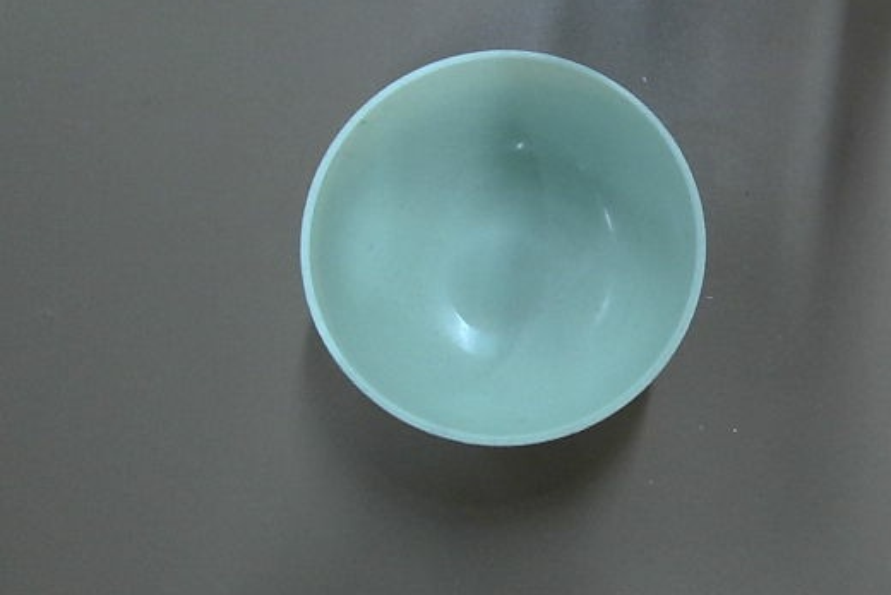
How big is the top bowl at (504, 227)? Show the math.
Physical span: about 13.4 cm
Opposite edges: (302, 248), (703, 248)
Span in the image = 703 - 302 = 401 px
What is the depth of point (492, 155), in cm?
31.4
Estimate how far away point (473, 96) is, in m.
0.289
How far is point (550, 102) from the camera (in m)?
0.291
